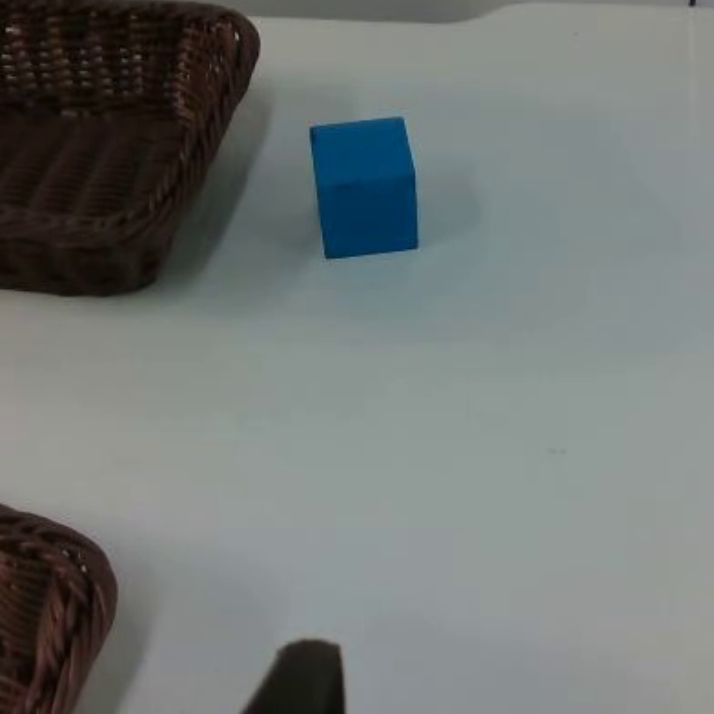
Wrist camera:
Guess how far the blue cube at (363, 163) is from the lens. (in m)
0.554

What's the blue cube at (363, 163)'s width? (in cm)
4.8

